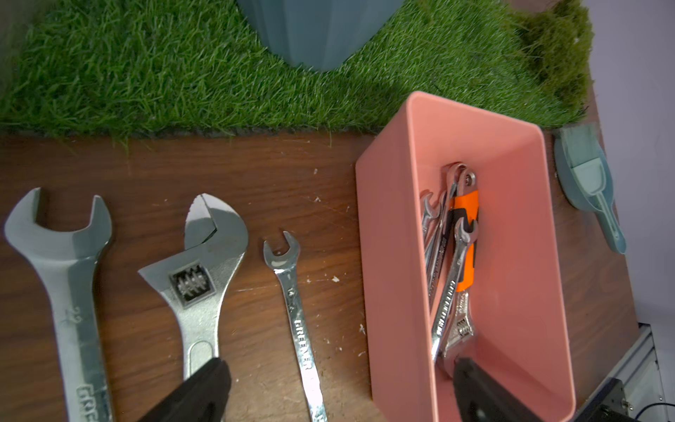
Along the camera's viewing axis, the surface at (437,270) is 25.0 centimetres out.
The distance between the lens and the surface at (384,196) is 17.8 centimetres.
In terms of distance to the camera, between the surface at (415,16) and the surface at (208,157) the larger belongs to the surface at (415,16).
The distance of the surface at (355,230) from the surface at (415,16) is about 23.0 centimetres.
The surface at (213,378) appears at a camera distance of 8.1 centimetres.
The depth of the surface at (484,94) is 29.7 centimetres.
